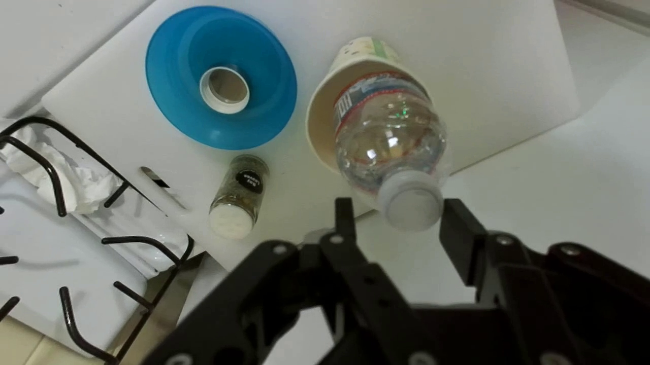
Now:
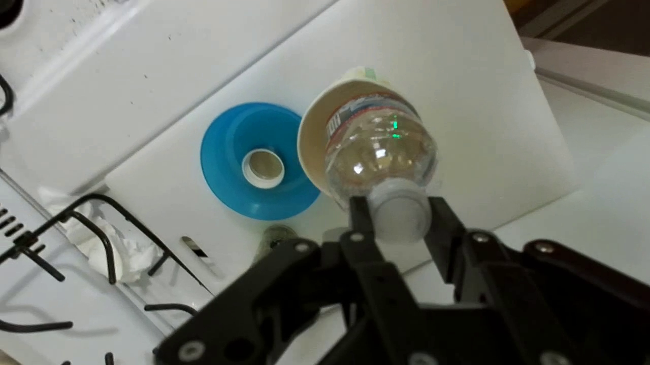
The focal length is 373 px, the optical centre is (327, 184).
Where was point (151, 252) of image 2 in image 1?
[108, 181]
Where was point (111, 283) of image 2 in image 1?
[62, 216]
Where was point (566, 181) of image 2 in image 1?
[564, 112]
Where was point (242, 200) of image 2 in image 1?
[201, 126]
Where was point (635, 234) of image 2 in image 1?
[632, 172]
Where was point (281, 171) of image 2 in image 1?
[245, 95]
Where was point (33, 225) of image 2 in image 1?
out of view
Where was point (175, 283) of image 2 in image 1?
[140, 213]
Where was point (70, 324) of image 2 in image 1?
[15, 259]
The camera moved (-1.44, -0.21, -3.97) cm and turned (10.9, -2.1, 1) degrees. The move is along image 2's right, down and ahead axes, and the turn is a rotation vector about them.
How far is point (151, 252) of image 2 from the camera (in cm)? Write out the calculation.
Same point in image 1: (108, 181)
Lens distortion: small
Corrected for the turn = (108, 181) rotated by (-10.9, 2.1, -1) degrees = (123, 256)
Disparity in x = 123 - 151 = -28 px
Pixels from centre = 123 - 327 = -204 px
Depth = (focal length · move right - pixels from centre · move ahead) / disparity = (373 · (-1.44) - (-204) · (-3.97)) / (-28) = (-537.12 - 809.88) / (-28) = -1347 / (-28) = 48.1 cm
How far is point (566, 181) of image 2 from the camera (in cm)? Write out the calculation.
Same point in image 1: (564, 112)
Lens distortion: small
Corrected for the turn = (564, 112) rotated by (-10.9, 2.1, -1) degrees = (578, 179)
Disparity in x = 578 - 566 = 12 px
Pixels from centre = 578 - 327 = 251 px
Depth = (focal length · move right - pixels from centre · move ahead) / disparity = (373 · (-1.44) - 251 · (-3.97)) / 12 = (-537.12 - (-996.47)) / 12 = 459.35 / 12 = 38.3 cm
